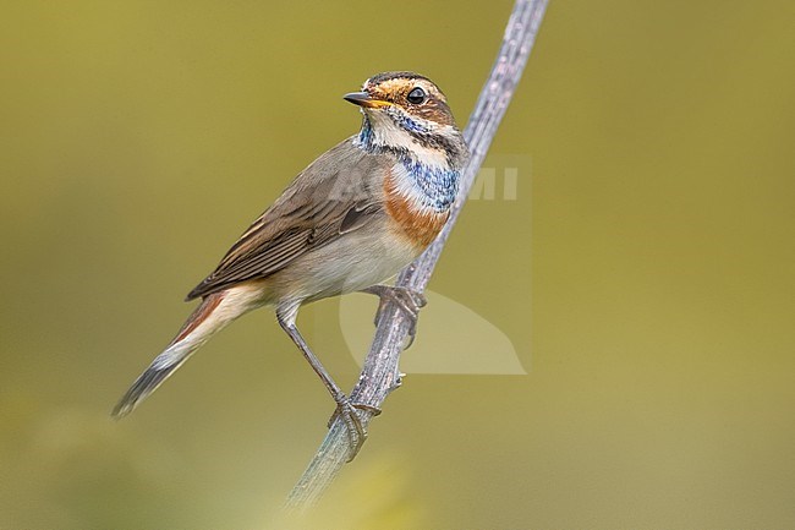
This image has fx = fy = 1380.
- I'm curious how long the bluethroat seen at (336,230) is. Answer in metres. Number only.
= 0.128
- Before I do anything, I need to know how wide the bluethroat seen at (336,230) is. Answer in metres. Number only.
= 0.051
